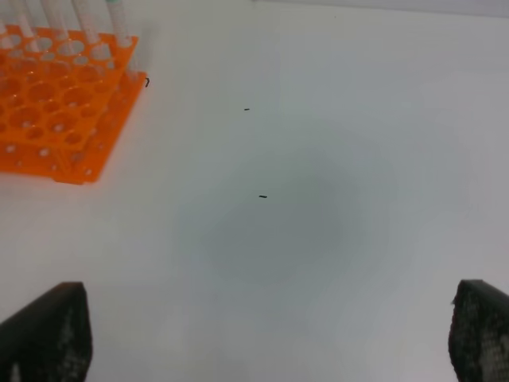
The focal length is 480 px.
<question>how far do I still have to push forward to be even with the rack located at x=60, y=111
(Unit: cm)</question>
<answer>37.3 cm</answer>
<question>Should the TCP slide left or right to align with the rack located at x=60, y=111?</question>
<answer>left</answer>
